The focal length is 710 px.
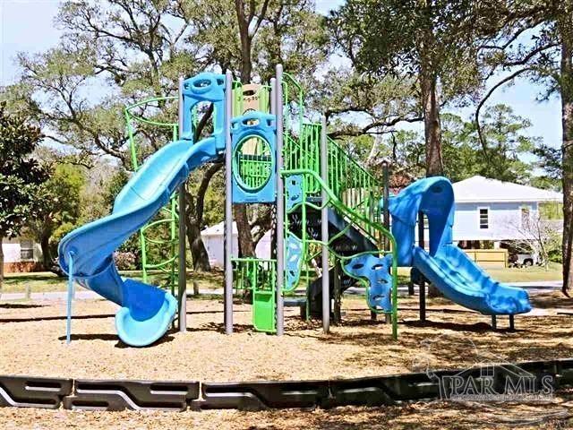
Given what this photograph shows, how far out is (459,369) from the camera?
7074 millimetres

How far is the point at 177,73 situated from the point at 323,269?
15.4 m

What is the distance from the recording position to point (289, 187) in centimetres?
1151

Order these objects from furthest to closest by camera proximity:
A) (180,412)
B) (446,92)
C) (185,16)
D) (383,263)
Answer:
(185,16) > (446,92) > (383,263) > (180,412)

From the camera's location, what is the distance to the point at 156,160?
10781 millimetres

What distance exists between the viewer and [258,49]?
2470 centimetres

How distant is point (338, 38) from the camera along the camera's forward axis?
21516 mm

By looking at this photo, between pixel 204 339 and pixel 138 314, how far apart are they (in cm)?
106

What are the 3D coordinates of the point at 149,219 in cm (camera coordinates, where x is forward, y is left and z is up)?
(1000, 193, -6)

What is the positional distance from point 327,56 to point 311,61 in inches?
25.5

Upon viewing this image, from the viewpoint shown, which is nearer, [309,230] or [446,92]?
[309,230]

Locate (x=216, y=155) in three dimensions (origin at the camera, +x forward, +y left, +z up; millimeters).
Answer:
(11430, 1129, 956)

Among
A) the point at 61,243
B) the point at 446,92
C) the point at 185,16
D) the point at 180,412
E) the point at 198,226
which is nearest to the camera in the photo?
the point at 180,412

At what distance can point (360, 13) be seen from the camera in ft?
44.8

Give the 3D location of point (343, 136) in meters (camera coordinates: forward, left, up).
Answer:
(27.92, -2.23, 3.07)

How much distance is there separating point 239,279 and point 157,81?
52.1ft

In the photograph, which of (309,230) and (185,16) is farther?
(185,16)

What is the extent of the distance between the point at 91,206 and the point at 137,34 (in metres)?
13.6

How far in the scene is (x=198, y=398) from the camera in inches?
253

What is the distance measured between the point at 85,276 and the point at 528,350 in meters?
6.25

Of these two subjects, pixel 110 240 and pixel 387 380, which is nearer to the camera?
pixel 387 380

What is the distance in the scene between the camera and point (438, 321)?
13.6m

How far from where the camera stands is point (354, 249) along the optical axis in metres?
12.6
